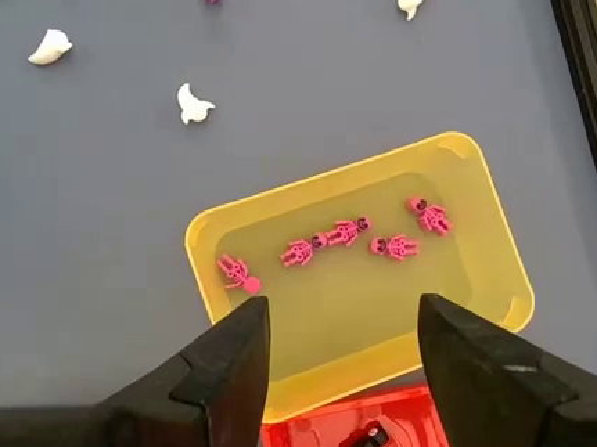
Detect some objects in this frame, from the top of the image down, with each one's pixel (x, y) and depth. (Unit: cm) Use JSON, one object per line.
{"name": "white ghost figure", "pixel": [54, 43], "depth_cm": 31.5}
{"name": "white ghost figure", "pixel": [193, 108], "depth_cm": 31.9}
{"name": "pink skeleton figure", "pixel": [431, 217], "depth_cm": 32.2}
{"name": "pink skeleton figure", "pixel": [345, 233], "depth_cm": 31.5}
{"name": "pink skeleton figure", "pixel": [399, 247], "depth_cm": 31.9}
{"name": "pink skeleton figure", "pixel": [301, 252], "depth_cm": 31.4}
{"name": "pink skeleton figure", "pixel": [233, 269], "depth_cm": 31.0}
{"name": "yellow plastic tray", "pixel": [344, 323], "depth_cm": 32.1}

